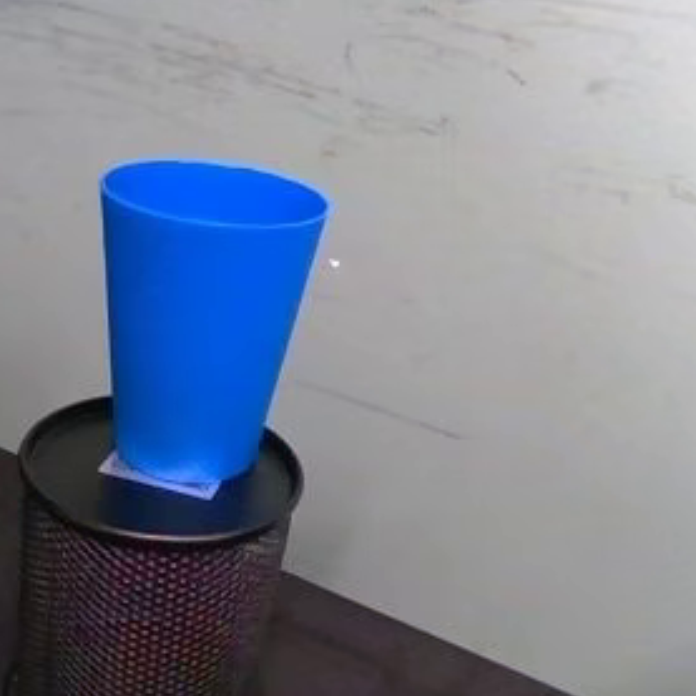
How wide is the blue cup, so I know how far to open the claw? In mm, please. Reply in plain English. It's about 50 mm across.
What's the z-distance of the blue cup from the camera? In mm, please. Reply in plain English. That's 245 mm.
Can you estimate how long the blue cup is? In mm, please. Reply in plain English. Looks like 96 mm.
